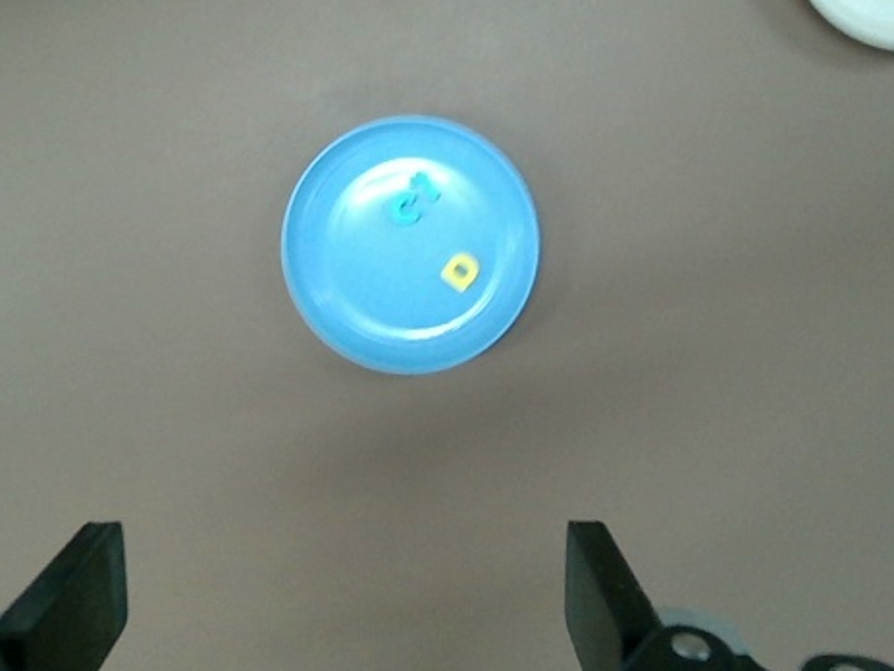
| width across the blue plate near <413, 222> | 19.9 cm |
